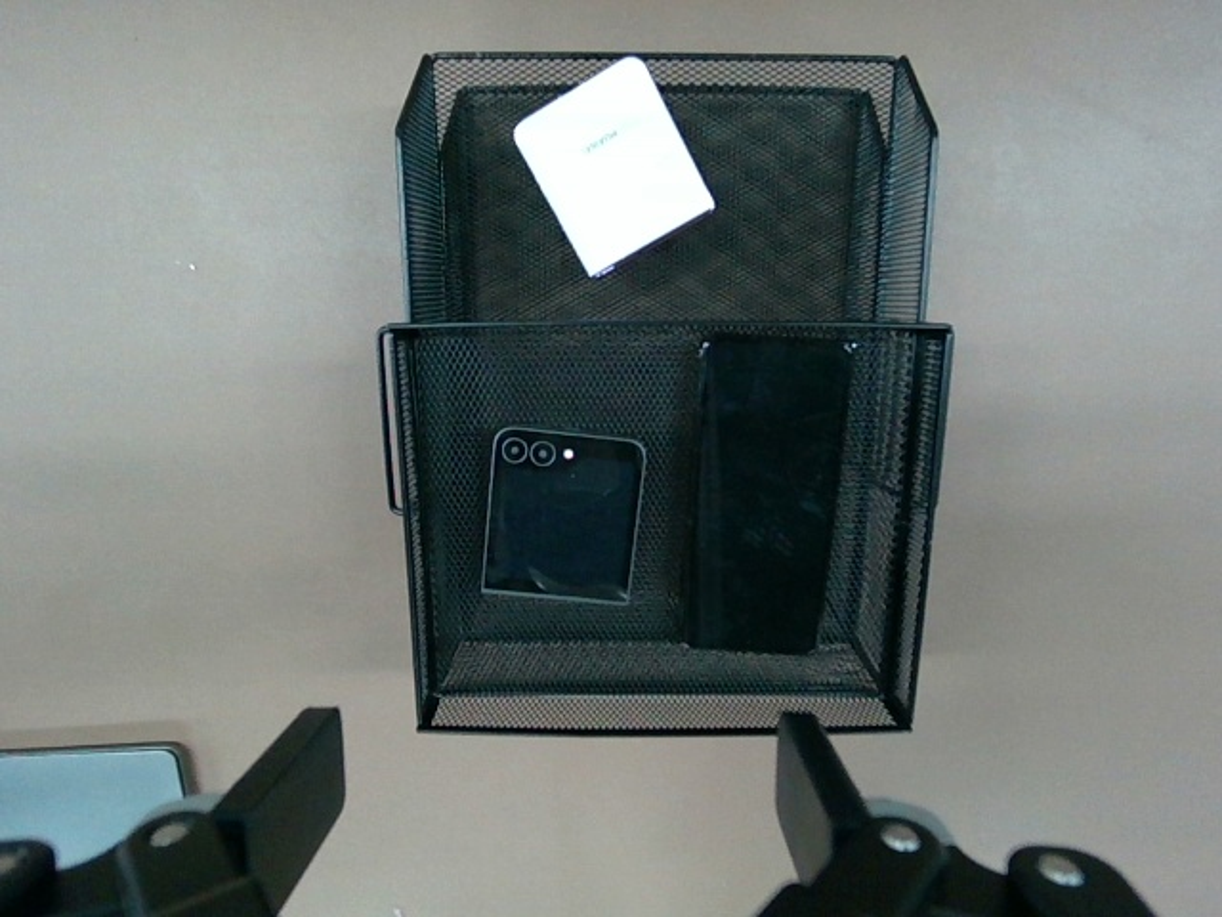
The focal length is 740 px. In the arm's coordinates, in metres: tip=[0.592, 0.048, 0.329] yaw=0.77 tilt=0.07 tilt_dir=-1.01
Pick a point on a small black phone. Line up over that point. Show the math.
Small black phone: pixel (564, 512)
Where the gripper would land: (595, 511)
Gap right in the image ~ -0.015 m
Gap up in the image ~ -0.001 m
Image right, in the arm's axes = (cos(yaw), sin(yaw)) = (cos(0.77), sin(0.77)) = (0.718, 0.696)
Image up, in the arm's axes = (-sin(yaw), cos(yaw)) = (-0.696, 0.718)
Move = gap right * image right + gap up * image up = -0.015 * (0.718, 0.696) + (-0.001) * (-0.696, 0.718) = (-0.010, -0.011) m
New position = tip + move = (0.592, 0.048) + (-0.010, -0.011) = (0.582, 0.037) m
Length of the move = sqrt((-0.010)**2 + (-0.011)**2) = 0.015 m
Already lined up (within 0.02 m)? 0.015 < 0.02, so yes
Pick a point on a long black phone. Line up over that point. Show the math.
Long black phone: pixel (770, 493)
Where the gripper would land: (595, 511)
Gap right in the image ~ 0.083 m
Gap up in the image ~ 0.008 m
Image right, in the arm's axes = (cos(yaw), sin(yaw)) = (cos(0.77), sin(0.77)) = (0.718, 0.696)
Image up, in the arm's axes = (-sin(yaw), cos(yaw)) = (-0.696, 0.718)
Move = gap right * image right + gap up * image up = 0.083 * (0.718, 0.696) + 0.008 * (-0.696, 0.718) = (0.054, 0.064) m
New position = tip + move = (0.592, 0.048) + (0.054, 0.064) = (0.646, 0.112) m
Length of the move = sqrt(0.054**2 + 0.064**2) = 0.084 m
Already lined up (within 0.02 m)? 0.084 >= 0.02, so no
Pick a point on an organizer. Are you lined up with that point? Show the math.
Organizer: pixel (915, 384)
Where the gripper would land: (595, 511)
Gap right in the image ~ 0.153 m
Gap up in the image ~ 0.059 m
Image right, in the arm's axes = (cos(yaw), sin(yaw)) = (cos(0.77), sin(0.77)) = (0.718, 0.696)
Image up, in the arm's axes = (-sin(yaw), cos(yaw)) = (-0.696, 0.718)
Move = gap right * image right + gap up * image up = 0.153 * (0.718, 0.696) + 0.059 * (-0.696, 0.718) = (0.069, 0.149) m
New position = tip + move = (0.592, 0.048) + (0.069, 0.149) = (0.661, 0.197) m
Length of the move = sqrt(0.069**2 + 0.149**2) = 0.164 m
Lined up (within 0.02 m)? 0.164 >= 0.02, so no
